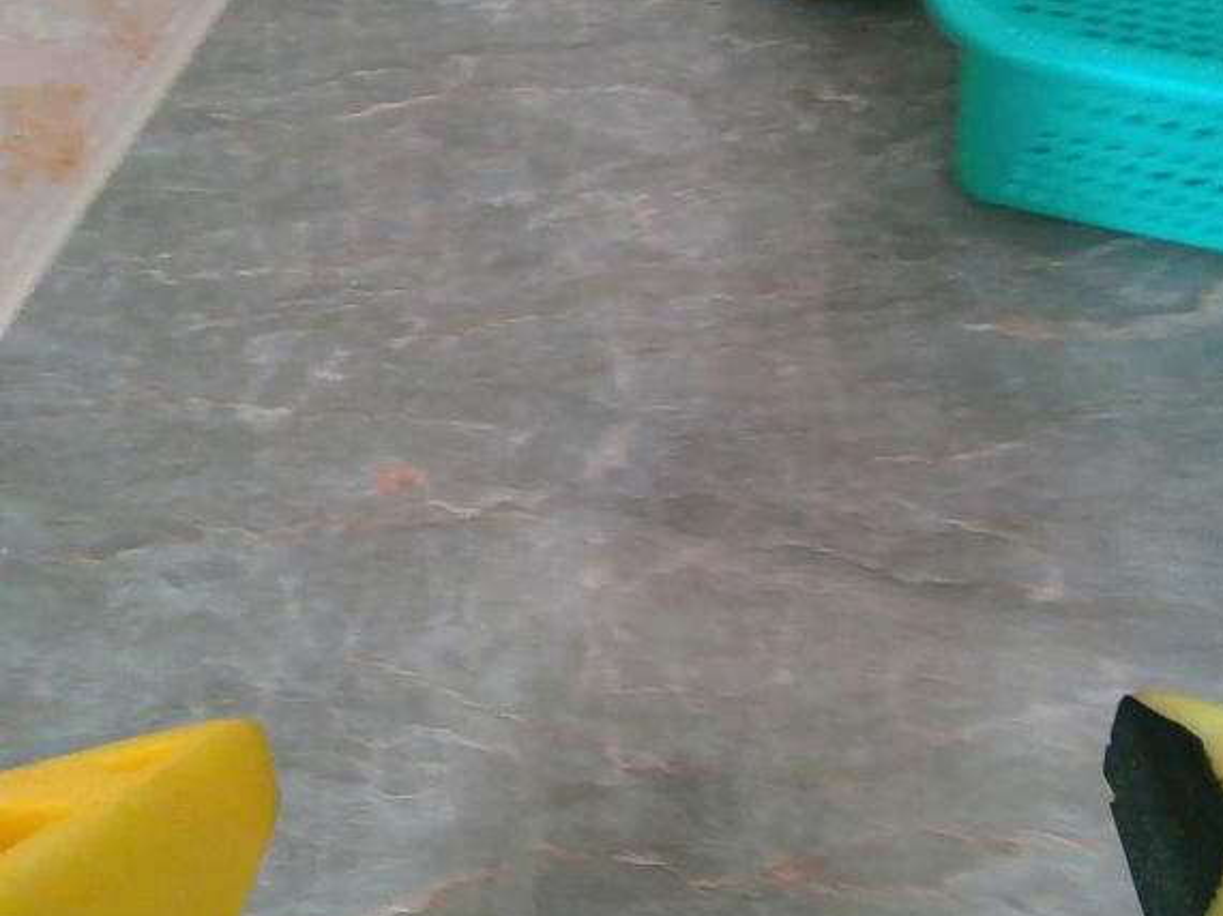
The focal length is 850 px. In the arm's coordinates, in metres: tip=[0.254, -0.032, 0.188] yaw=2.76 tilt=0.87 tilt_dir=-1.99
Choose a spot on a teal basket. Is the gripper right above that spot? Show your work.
Teal basket: at (1159, 151)
Spot straight below the gripper: (675, 782)
Offset right in the picture ≈ 0.157 m
Offset up in the picture ≈ 0.185 m
Picture right, in the arm's axes = (cos(yaw), sin(yaw)) = (cos(2.76), sin(2.76)) = (-0.928, 0.372)
Picture up, in the arm's axes = (-sin(yaw), cos(yaw)) = (-0.372, -0.928)
Move = offset right · picture right + offset up · picture up = 0.157 · (-0.928, 0.372) + 0.185 · (-0.372, -0.928) = (-0.215, -0.113) m
New position = tip + move = (0.254, -0.032) + (-0.215, -0.113) = (0.039, -0.145) m
Distance to move = √((-0.215)² + (-0.113)²) = 0.243 m
Lined up (within 0.02 m)? 0.243 ≥ 0.02, so no
